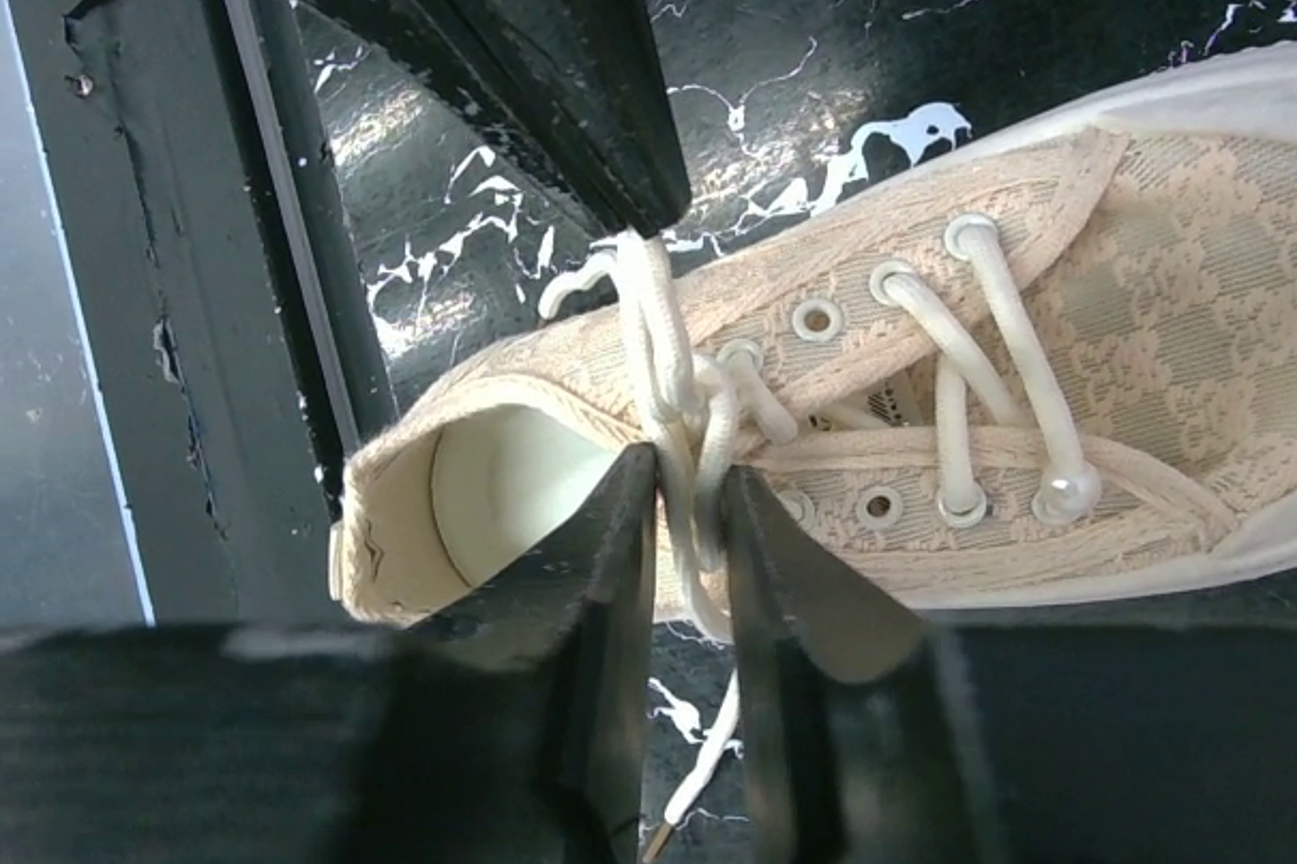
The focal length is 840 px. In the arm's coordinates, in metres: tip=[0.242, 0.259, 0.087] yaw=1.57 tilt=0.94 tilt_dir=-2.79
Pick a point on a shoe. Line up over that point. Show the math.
Shoe: pixel (1137, 266)
Where the gripper would land: (684, 482)
Offset right in the picture: about 0.073 m
Offset up in the picture: about 0.038 m
Picture right, in the arm's axes = (cos(yaw), sin(yaw)) = (cos(1.57), sin(1.57)) = (0.001, 1.000)
Picture up, in the arm's axes = (-sin(yaw), cos(yaw)) = (-1.000, 0.001)
Move = offset right * picture right + offset up * picture up = 0.073 * (0.001, 1.000) + 0.038 * (-1.000, 0.001) = (-0.038, 0.073) m
Target = tip + move = (0.242, 0.259) + (-0.038, 0.073) = (0.204, 0.332) m
Distance to move = sqrt((-0.038)^2 + 0.073^2) = 0.082 m
Already lined up (within 0.02 m)? 0.082 >= 0.02, so no
